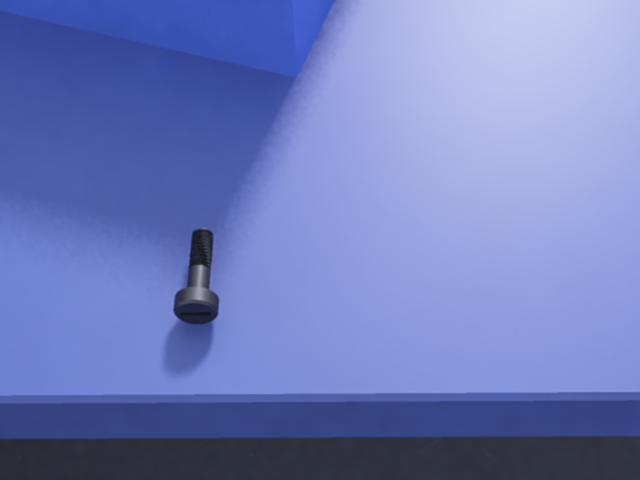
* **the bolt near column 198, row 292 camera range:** 13.8 inches
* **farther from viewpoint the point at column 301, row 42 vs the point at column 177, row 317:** the point at column 301, row 42
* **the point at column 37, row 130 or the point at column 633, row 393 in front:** the point at column 633, row 393
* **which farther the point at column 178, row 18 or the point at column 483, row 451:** the point at column 483, row 451
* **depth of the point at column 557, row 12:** 17.7 inches
